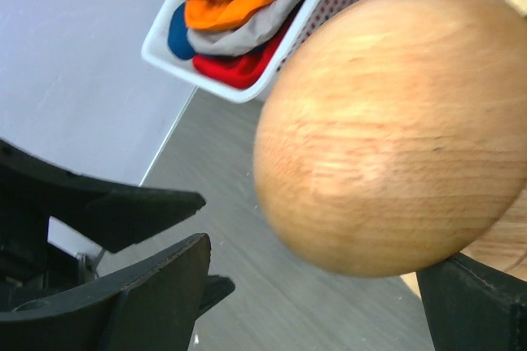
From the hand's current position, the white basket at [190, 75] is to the left.
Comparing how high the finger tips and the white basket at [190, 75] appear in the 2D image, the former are lower.
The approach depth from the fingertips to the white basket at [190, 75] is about 0.337 m.
